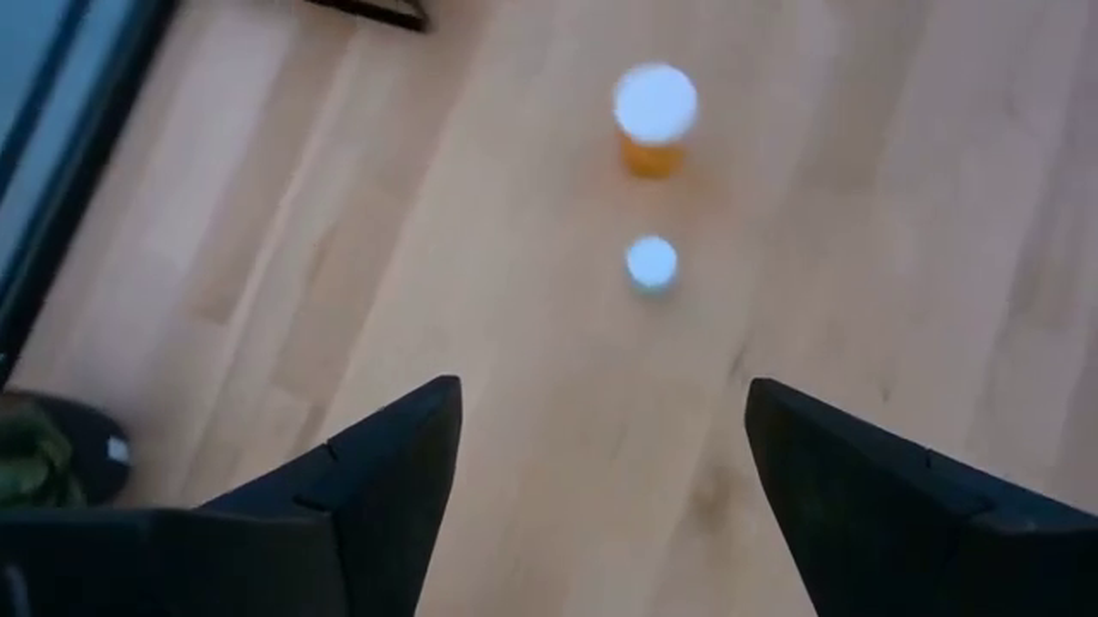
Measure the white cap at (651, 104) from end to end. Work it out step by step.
Actual span ≈ 4.5 cm
Edge pixels: (615, 104), (697, 104)
Span in pixels = 697 − 615 = 82 px
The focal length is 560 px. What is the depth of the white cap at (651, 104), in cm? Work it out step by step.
Depth = focal length × actual span ÷ span in pixels = 560 × 4.5 ÷ 82 = 30.7 cm
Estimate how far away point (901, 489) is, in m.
0.065
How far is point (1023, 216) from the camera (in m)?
0.336
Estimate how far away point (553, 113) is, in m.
0.382
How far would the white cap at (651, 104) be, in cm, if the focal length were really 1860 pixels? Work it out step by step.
Depth = focal length × actual span ÷ span in pixels = 1860 × 4.5 ÷ 82 = 102.1 cm
